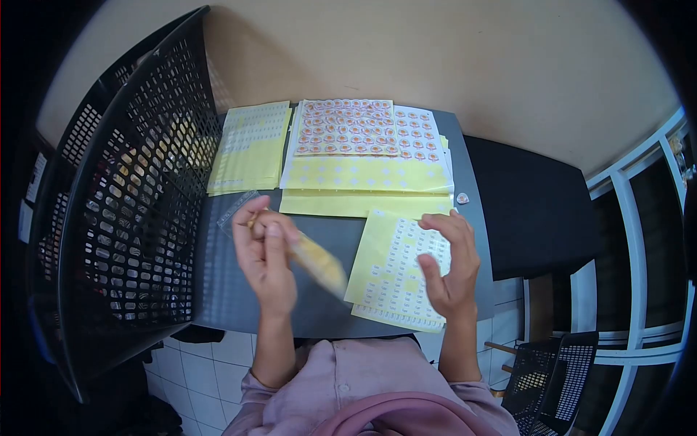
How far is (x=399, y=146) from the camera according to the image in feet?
1.442

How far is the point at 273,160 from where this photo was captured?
409mm

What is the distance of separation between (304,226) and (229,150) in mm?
263

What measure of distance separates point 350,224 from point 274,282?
0.214 m

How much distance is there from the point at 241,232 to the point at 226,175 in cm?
30.4

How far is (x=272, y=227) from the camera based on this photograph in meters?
0.180

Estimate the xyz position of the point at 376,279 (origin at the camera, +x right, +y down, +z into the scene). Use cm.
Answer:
(2.6, 8.5, 36.9)

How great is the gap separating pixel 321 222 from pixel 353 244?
65 mm

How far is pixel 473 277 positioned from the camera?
20.0 cm

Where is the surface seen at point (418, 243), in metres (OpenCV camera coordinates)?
(0.102, 0.026, 0.391)

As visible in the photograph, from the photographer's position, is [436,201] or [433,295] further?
[436,201]

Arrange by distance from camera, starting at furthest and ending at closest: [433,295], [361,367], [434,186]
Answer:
[434,186] > [361,367] > [433,295]

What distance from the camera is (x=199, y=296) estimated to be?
328 mm

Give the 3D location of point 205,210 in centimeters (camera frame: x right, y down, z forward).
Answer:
(-31.3, -3.9, 37.2)

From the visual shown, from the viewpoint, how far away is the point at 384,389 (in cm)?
20.2

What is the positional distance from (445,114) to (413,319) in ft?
1.608

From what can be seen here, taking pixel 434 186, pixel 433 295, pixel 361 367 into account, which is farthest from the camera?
pixel 434 186

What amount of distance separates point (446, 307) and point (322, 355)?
0.174 m

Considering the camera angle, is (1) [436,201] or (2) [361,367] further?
(1) [436,201]

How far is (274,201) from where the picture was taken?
0.390 metres

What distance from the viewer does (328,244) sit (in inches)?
14.63

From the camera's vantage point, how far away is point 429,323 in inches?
13.94
